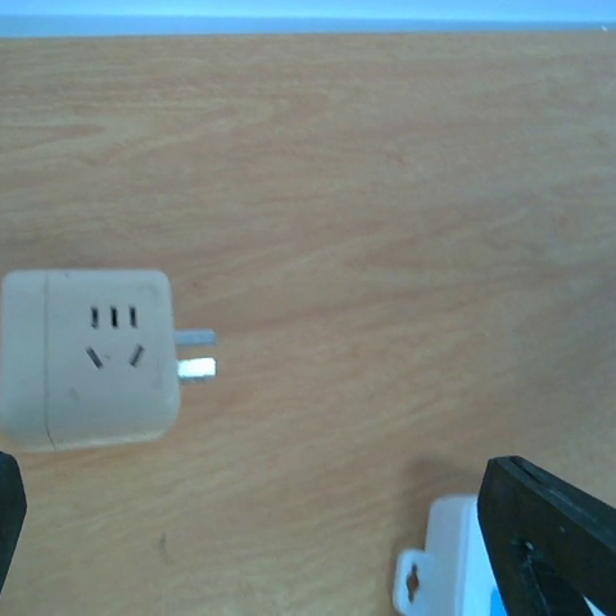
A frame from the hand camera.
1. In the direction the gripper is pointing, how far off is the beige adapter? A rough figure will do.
0.06 metres
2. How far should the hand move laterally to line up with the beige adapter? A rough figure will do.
left 0.05 metres
